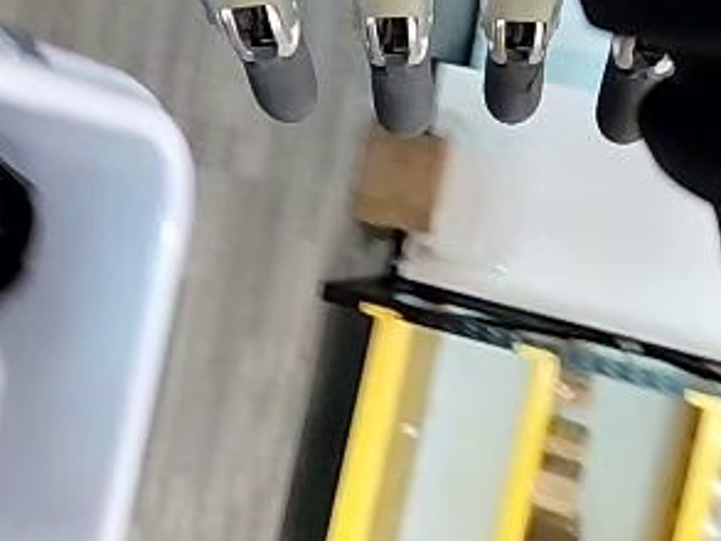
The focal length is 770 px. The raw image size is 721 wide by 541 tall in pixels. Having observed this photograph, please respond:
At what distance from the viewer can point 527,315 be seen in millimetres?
1396

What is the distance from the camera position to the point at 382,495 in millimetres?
1323

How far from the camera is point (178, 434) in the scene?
106.2 cm

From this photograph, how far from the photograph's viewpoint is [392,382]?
1.294 metres

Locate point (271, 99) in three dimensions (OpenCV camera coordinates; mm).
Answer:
(-20, -39, 180)

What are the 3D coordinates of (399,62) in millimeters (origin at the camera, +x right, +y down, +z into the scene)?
(9, -47, 175)

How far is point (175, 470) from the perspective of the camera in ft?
3.506

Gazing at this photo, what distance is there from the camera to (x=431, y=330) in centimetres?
129.3

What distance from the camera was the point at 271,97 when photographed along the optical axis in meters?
0.180

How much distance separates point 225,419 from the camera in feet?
3.771

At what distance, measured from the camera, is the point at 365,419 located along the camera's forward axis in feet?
4.266
